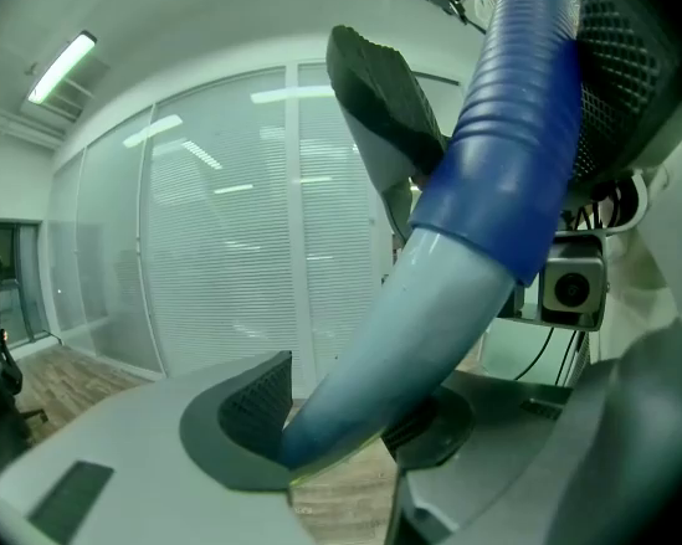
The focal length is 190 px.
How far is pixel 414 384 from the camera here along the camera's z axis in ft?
0.217

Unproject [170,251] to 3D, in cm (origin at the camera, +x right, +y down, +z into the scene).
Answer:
(-122.3, -13.5, 103.7)

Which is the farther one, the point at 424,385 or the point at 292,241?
the point at 292,241

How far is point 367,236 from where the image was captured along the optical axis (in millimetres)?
1150

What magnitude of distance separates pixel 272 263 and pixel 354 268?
0.516 meters

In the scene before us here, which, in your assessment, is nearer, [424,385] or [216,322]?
[424,385]

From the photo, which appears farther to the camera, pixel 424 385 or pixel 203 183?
pixel 203 183

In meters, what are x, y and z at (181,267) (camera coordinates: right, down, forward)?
(-1.122, -0.019, 1.063)

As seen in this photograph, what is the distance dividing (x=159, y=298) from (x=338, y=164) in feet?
5.431

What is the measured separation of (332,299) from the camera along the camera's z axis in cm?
118.6

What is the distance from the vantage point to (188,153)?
3.113ft

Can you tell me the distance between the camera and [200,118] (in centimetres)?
91.5

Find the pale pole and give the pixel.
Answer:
(420, 314)

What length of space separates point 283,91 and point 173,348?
217.1 centimetres

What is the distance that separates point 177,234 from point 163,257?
0.224 metres

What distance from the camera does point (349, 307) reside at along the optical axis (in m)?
1.203

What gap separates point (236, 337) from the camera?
1165 mm

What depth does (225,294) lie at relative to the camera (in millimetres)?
1120
